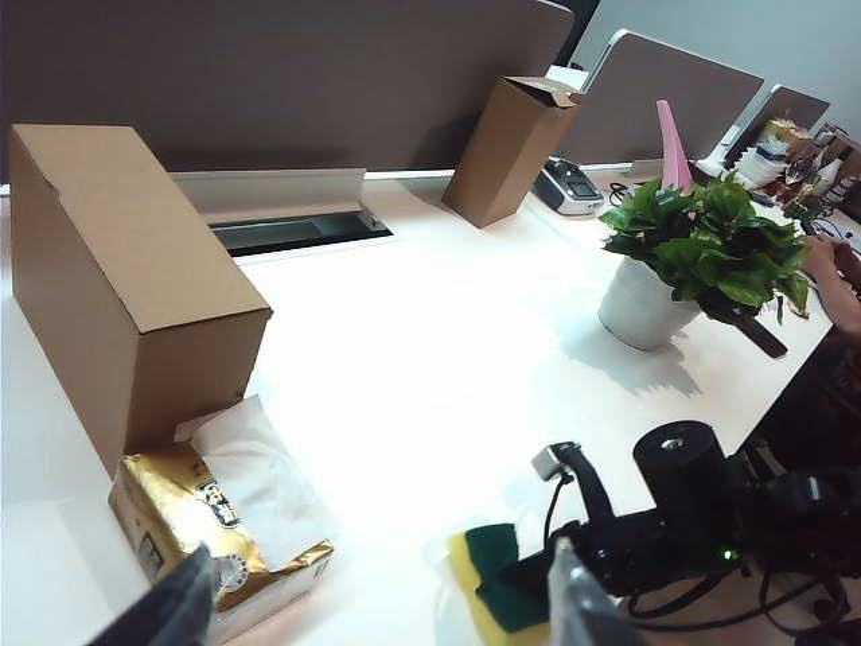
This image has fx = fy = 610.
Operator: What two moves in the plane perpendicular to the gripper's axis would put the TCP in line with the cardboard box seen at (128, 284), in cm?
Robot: Left 19.4 cm / down 8.8 cm.
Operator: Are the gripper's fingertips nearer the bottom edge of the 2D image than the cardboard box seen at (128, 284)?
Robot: Yes.
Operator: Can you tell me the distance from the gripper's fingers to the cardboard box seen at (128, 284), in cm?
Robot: 35.9 cm.
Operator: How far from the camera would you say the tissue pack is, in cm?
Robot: 41.1 cm.
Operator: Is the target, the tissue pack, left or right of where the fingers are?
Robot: Left.
